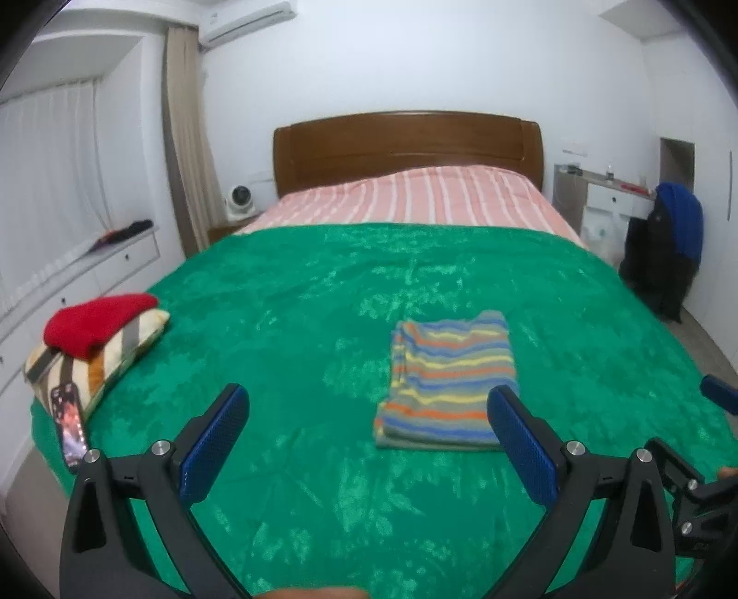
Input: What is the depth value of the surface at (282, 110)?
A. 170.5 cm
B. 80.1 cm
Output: A
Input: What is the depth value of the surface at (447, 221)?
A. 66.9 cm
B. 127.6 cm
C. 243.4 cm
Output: B
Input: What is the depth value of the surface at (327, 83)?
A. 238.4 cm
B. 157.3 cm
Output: B
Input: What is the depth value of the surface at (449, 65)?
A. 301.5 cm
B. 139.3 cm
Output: B
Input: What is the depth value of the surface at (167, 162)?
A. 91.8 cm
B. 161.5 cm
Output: B
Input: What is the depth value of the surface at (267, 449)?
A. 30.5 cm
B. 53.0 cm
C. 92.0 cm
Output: A
